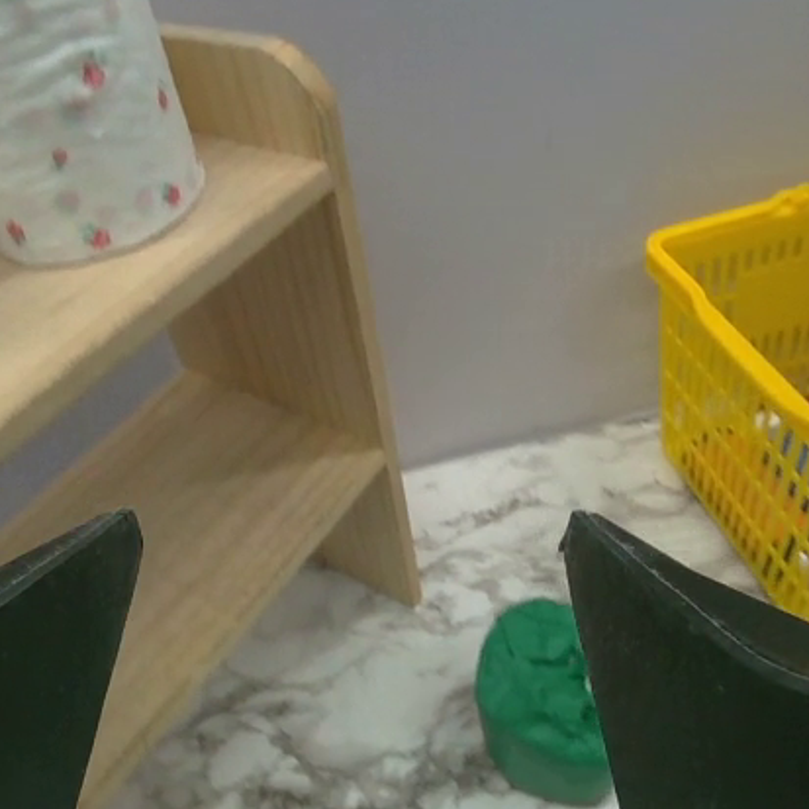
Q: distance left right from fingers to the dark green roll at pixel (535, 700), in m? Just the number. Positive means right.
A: +0.106
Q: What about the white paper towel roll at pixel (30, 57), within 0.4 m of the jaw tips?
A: Yes.
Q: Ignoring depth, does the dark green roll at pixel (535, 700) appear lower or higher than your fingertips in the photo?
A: Lower.
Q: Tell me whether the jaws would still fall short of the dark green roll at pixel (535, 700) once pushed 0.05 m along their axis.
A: Yes.
